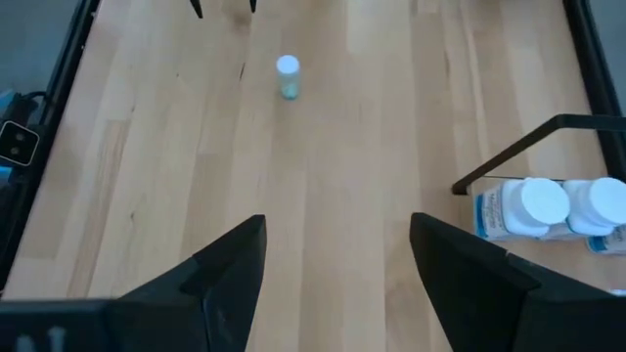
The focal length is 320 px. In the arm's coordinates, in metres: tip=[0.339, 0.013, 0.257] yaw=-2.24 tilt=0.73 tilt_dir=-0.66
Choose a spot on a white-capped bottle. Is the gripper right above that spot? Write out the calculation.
White-capped bottle: at (597, 196)
Spot straight below the gripper: (322, 275)
Offset right in the picture ≈ 0.222 m
Offset up in the picture ≈ 0.055 m
Picture right, in the arm's axes = (cos(yaw), sin(yaw)) = (cos(-2.24), sin(-2.24)) = (-0.620, -0.784)
Picture up, in the arm's axes = (-sin(yaw), cos(yaw)) = (0.784, -0.620)
Move = offset right · picture right + offset up · picture up = 0.222 · (-0.620, -0.784) + 0.055 · (0.784, -0.620) = (-0.095, -0.208) m
Goal = tip + move = (0.339, 0.013) + (-0.095, -0.208) = (0.244, -0.195) m
Length of the move = √((-0.095)² + (-0.208)²) = 0.229 m
Lined up (within 0.02 m)? 0.229 ≥ 0.02, so no
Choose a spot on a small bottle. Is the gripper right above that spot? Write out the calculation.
Small bottle: at (522, 205)
Spot straight below the gripper: (322, 275)
Offset right in the picture ≈ 0.162 m
Offset up in the picture ≈ 0.047 m
Picture right, in the arm's axes = (cos(yaw), sin(yaw)) = (cos(-2.24), sin(-2.24)) = (-0.620, -0.784)
Picture up, in the arm's axes = (-sin(yaw), cos(yaw)) = (0.784, -0.620)
Move = offset right · picture right + offset up · picture up = 0.162 · (-0.620, -0.784) + 0.047 · (0.784, -0.620) = (-0.064, -0.156) m
Goal = tip + move = (0.339, 0.013) + (-0.064, -0.156) = (0.275, -0.143) m
Length of the move = √((-0.064)² + (-0.156)²) = 0.169 m
Lined up (within 0.02 m)? 0.169 ≥ 0.02, so no
